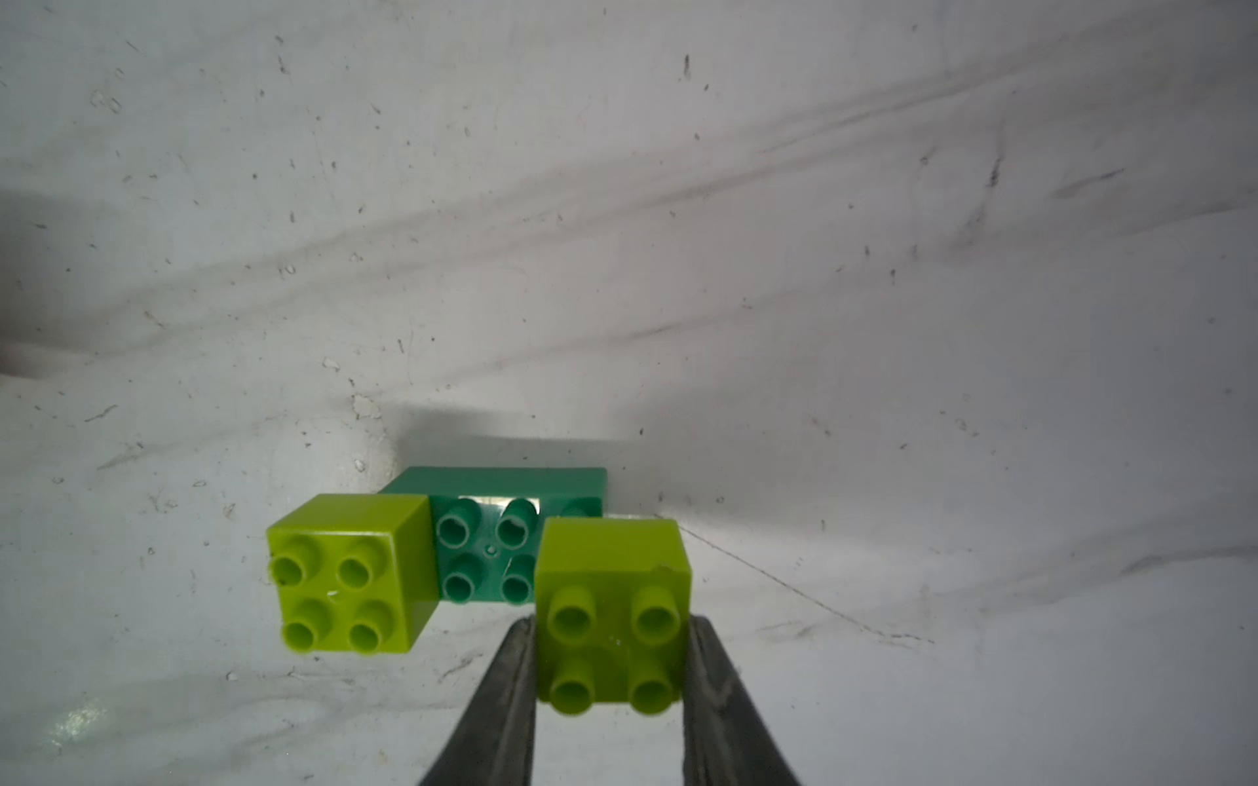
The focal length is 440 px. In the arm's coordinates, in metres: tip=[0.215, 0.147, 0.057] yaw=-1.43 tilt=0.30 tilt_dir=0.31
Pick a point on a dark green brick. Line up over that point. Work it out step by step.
Dark green brick: pixel (476, 566)
Where the gripper would land: (618, 643)
Error right in the picture ~ -0.040 m
Error up in the picture ~ 0.002 m
Picture right, in the arm's axes = (cos(yaw), sin(yaw)) = (cos(-1.43), sin(-1.43)) = (0.140, -0.990)
Picture up, in the arm's axes = (-sin(yaw), cos(yaw)) = (0.990, 0.140)
Move = error right * picture right + error up * picture up = -0.040 * (0.140, -0.990) + 0.002 * (0.990, 0.140) = (-0.004, 0.040) m
Target = tip + move = (0.215, 0.147) + (-0.004, 0.040) = (0.211, 0.187) m
Distance to move = sqrt((-0.004)**2 + 0.040**2) = 0.040 m
Lined up before moving (within 0.02 m)? 0.040 >= 0.02, so no
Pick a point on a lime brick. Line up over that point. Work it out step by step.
Lime brick: pixel (611, 572)
Where the gripper would land: (618, 643)
Error right in the picture ~ -0.001 m
Error up in the picture ~ 0.020 m
Picture right, in the arm's axes = (cos(yaw), sin(yaw)) = (cos(-1.43), sin(-1.43)) = (0.140, -0.990)
Picture up, in the arm's axes = (-sin(yaw), cos(yaw)) = (0.990, 0.140)
Move = error right * picture right + error up * picture up = -0.001 * (0.140, -0.990) + 0.020 * (0.990, 0.140) = (0.020, 0.004) m
Target = tip + move = (0.215, 0.147) + (0.020, 0.004) = (0.235, 0.151) m
Distance to move = sqrt(0.020**2 + 0.004**2) = 0.02040 m
Lined up before moving (within 0.02 m)? 0.02040 >= 0.02, so no
